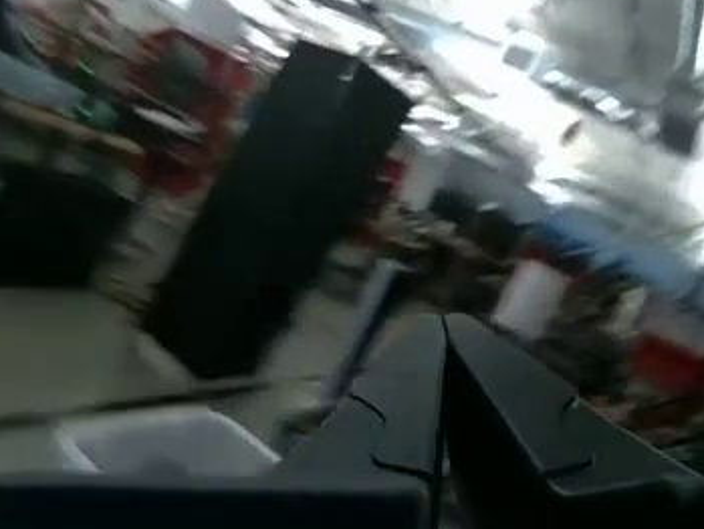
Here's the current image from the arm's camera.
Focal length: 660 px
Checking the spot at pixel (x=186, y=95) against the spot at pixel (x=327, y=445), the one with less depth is the spot at pixel (x=327, y=445).
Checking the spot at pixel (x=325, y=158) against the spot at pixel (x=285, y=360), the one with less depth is the spot at pixel (x=325, y=158).
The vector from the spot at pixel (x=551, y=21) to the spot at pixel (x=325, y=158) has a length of 2.0m.
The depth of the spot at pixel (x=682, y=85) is 3.8m.
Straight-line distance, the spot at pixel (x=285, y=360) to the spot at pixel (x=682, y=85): 3.0m.
